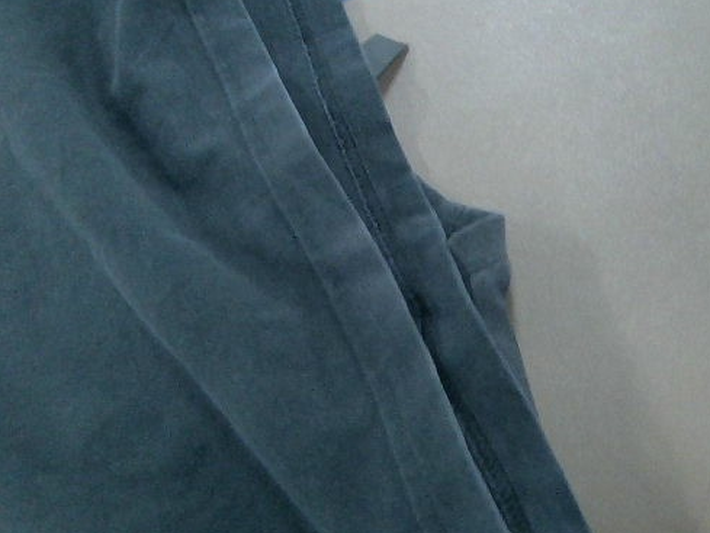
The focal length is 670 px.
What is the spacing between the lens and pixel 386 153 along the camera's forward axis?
9.62 inches

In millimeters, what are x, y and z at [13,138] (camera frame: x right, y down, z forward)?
(-138, -52, 279)

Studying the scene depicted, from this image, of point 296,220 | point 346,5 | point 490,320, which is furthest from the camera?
point 346,5

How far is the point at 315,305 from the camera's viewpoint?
22.1 cm

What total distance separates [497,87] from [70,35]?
19.4cm

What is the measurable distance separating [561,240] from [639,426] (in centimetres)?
6.4

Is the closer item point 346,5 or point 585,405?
point 585,405

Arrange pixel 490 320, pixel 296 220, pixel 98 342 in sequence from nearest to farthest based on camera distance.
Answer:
1. pixel 490 320
2. pixel 296 220
3. pixel 98 342

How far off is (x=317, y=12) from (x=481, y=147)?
0.302 feet

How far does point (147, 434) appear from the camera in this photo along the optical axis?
0.779 feet

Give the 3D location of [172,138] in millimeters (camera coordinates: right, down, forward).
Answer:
(-71, -50, 265)

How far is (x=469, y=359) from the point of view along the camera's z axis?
0.643ft

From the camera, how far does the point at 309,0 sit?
276 millimetres

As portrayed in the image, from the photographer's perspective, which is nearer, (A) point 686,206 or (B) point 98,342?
(A) point 686,206

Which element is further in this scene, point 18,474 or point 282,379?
point 18,474

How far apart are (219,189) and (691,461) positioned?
0.181 m

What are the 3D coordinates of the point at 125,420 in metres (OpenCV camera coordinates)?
(-0.080, 0.054, 0.242)

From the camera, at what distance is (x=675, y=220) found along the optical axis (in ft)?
0.690

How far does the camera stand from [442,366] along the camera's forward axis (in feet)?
0.650

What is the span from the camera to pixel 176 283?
23.4cm

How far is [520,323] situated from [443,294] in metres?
0.030

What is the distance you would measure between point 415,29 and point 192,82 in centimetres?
9.1

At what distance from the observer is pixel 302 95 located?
25.9 centimetres
